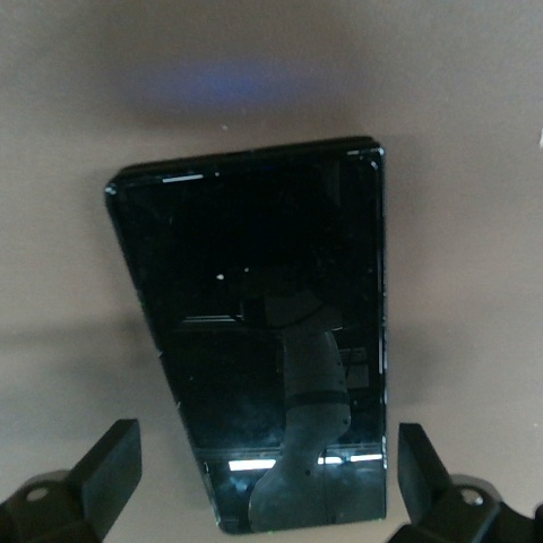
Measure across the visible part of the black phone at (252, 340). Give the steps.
Real size ≈ 6.9 cm
Endpoints: (159, 351), (385, 326)
Size in pixels = √((385 − 159)² + (351 − 326)²) = 227 px
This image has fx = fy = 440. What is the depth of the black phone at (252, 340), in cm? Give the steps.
Depth = focal length × real size / size in pixels = 440 × 6.9 / 227 = 13.4 cm
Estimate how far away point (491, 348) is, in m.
0.16
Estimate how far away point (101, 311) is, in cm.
13.7
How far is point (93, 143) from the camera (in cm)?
11.1
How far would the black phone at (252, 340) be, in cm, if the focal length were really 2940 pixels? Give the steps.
Depth = focal length × real size / size in pixels = 2940 × 6.9 / 227 = 89.4 cm
